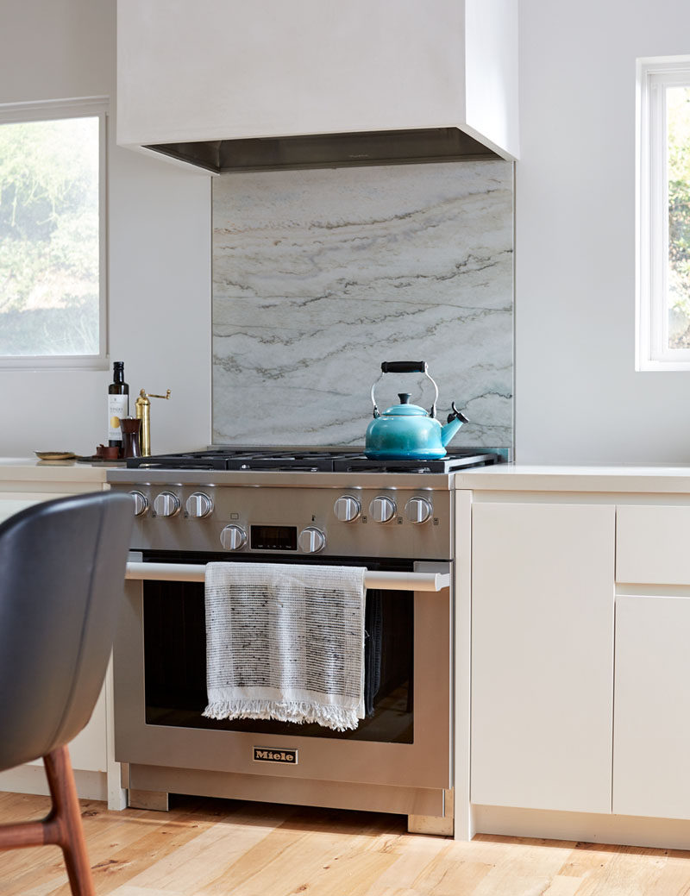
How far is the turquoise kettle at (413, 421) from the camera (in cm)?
275.6
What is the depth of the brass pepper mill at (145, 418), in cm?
326.0
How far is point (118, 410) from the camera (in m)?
3.234
